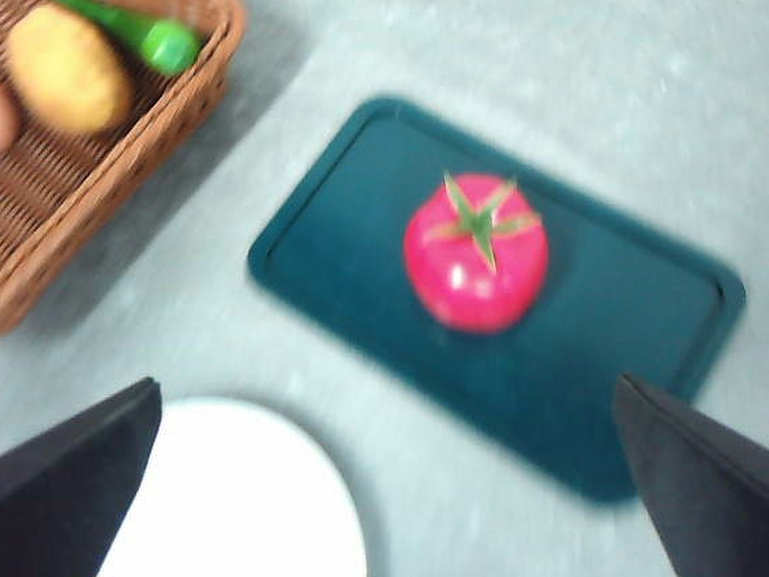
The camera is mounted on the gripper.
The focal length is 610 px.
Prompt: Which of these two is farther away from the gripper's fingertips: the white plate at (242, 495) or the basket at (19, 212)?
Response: the basket

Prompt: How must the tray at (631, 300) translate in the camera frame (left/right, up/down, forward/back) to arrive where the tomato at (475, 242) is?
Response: left by 98 mm, up by 34 mm and back by 46 mm

